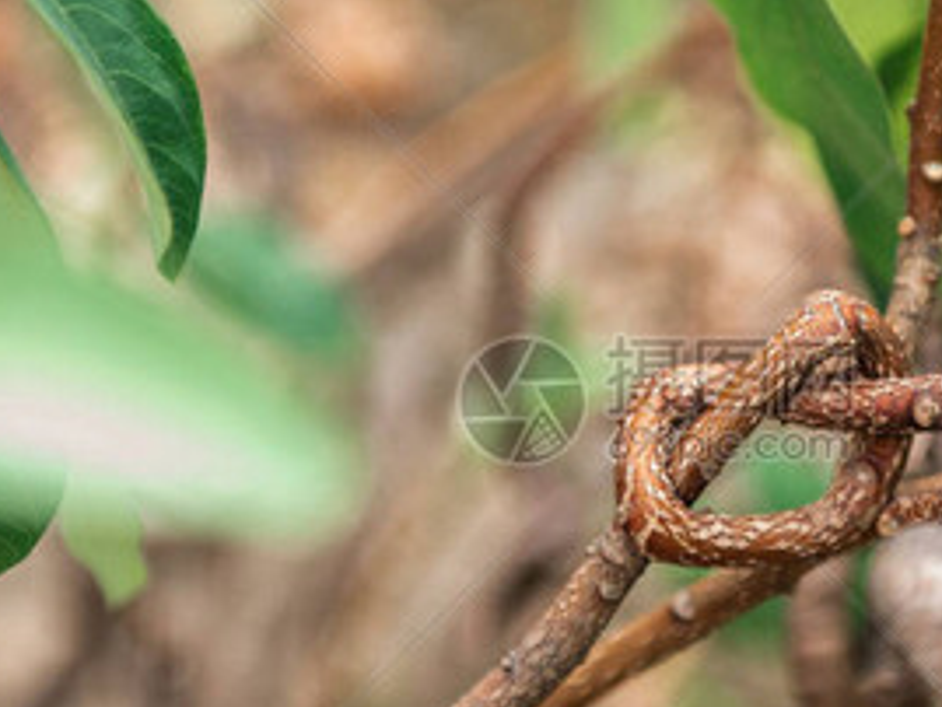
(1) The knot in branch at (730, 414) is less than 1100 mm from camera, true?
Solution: yep
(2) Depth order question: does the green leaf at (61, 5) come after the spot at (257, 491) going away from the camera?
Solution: yep
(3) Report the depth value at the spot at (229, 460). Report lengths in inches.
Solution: 13.2 in
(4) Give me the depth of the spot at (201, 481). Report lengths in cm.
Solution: 33.4 cm
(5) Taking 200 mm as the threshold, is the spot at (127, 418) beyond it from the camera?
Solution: yep
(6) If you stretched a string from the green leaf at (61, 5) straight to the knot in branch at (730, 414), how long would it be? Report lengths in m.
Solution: 0.155 m
